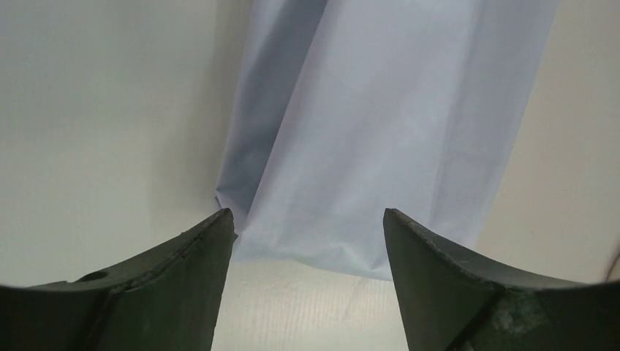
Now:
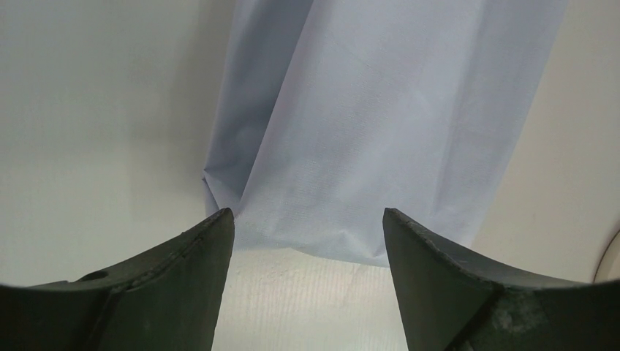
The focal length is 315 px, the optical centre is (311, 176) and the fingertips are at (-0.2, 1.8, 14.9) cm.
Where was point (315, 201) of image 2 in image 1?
[315, 217]
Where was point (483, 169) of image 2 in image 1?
[476, 187]
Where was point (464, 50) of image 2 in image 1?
[453, 79]
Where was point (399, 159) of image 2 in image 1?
[392, 178]
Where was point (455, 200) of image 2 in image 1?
[451, 217]
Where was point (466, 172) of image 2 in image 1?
[459, 191]
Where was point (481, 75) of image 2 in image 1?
[470, 101]
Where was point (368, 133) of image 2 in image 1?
[360, 156]
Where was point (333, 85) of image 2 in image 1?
[327, 114]
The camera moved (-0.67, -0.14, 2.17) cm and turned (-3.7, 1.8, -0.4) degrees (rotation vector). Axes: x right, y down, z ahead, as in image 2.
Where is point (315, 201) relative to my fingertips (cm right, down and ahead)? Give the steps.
Same point in image 1: (315, 217)
Lens distortion: small, but the parallax is too slight for a reliable depth
Depth by eye ≈ 18.0 cm
Right of the camera = (x - centre x) × depth / focal length = (315 - 311) × 18.0 / 315 = 0.2 cm
Down from the camera = (y - centre y) × depth / focal length = (201 - 176) × 18.0 / 315 = 1.4 cm
Offset = (right, down, depth) - fingertips = (0.2, 1.4, 18.0) - (-0.2, 1.8, 14.9) = (0.4, -0.4, 3.1) cm
Would the fingertips close on that exact spot? no
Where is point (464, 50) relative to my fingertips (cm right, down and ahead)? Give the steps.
Same point in image 1: (453, 79)
Lens distortion: small
With the camera's turn undone = (453, 79) rotated by (3.7, -1.8, 0.4) degrees = (445, 59)
Shift in x = 445 - 464 = -19 px
Pixels from centre = 445 - 311 = 134 px
Depth = (focal length × move right - pixels from centre × move ahead) / shift = (315 × (-0.67) - 134 × 2.17) / (-19) = (-211.05 - 290.78) / (-19) = -501.83 / (-19) = 26.4 cm
Right of the camera ≈ 13.0 cm
Down from the camera ≈ -10.7 cm
Offset = (right, down, depth) - fingertips = (13.0, -10.7, 26.4) - (-0.2, 1.8, 14.9) = (13.2, -12.5, 11.5) cm
Would the fingertips close on that exact spot? no
